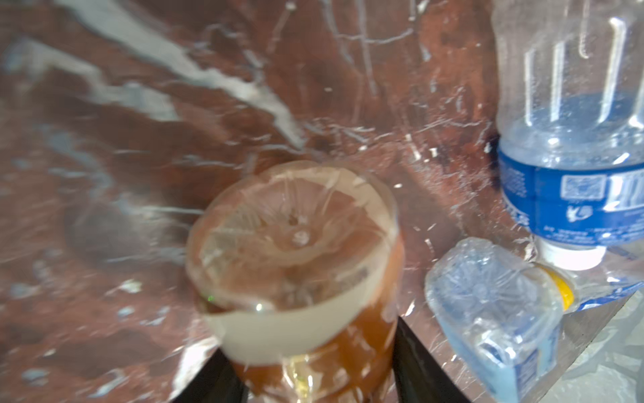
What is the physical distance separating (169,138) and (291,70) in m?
0.048

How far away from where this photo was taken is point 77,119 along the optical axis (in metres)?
0.066

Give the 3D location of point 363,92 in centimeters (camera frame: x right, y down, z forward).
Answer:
(1.8, -4.2, 9.4)

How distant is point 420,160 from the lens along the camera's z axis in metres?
0.119

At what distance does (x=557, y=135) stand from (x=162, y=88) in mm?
150

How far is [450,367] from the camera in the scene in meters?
0.235

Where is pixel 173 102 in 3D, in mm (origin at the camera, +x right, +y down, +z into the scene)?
(-47, -30, 73)

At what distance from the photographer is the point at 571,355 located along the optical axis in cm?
43.1

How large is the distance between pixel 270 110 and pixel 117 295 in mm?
89

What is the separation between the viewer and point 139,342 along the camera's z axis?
97mm

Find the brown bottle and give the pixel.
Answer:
(296, 251)

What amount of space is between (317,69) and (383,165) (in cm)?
5.1

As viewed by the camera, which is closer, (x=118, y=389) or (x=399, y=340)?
(x=399, y=340)

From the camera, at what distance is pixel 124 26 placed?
2.46 inches

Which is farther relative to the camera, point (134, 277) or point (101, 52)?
point (134, 277)

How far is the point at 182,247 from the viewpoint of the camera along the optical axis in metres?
0.089

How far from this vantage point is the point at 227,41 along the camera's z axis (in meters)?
0.072

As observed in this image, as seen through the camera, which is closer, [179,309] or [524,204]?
[179,309]
